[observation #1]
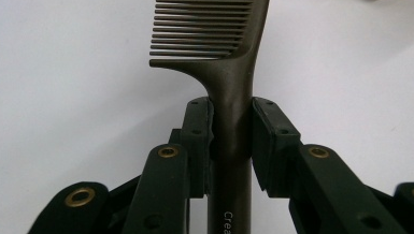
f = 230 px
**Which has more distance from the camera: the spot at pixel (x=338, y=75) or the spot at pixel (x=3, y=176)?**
the spot at pixel (x=338, y=75)

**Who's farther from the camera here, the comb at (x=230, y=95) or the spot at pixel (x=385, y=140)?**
the spot at pixel (x=385, y=140)

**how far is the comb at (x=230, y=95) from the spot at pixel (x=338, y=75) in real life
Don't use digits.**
thirteen centimetres

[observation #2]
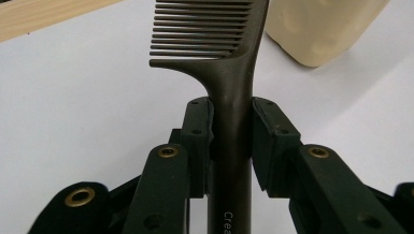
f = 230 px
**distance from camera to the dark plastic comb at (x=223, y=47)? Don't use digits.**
ten centimetres

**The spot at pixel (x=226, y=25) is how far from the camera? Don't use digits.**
ten centimetres

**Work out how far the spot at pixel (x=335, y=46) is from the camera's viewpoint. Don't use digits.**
twenty-one centimetres

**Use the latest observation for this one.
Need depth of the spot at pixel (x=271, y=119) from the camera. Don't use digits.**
nine centimetres

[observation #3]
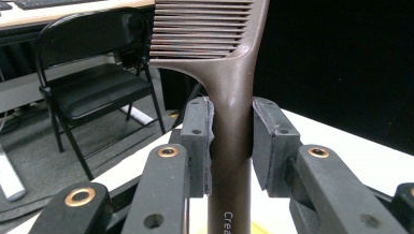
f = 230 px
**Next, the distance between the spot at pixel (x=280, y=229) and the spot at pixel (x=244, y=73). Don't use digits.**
twenty-four centimetres

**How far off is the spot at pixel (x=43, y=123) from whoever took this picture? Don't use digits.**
one hundred sixty centimetres

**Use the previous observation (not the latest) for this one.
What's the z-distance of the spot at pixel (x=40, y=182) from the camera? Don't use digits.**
seventeen centimetres

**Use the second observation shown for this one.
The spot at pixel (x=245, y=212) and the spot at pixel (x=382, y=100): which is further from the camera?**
the spot at pixel (x=382, y=100)

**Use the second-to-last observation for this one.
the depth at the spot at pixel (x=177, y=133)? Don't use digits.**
nine centimetres

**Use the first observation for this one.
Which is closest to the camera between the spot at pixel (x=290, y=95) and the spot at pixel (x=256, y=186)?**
the spot at pixel (x=256, y=186)

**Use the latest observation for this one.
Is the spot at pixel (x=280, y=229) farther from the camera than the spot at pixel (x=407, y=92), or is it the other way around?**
the spot at pixel (x=407, y=92)

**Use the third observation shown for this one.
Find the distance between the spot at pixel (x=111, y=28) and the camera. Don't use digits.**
eighty-eight centimetres

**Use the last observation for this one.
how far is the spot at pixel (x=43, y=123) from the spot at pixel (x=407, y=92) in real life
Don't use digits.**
one hundred ninety-eight centimetres

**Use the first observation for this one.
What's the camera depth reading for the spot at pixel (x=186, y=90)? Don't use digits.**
seventeen centimetres

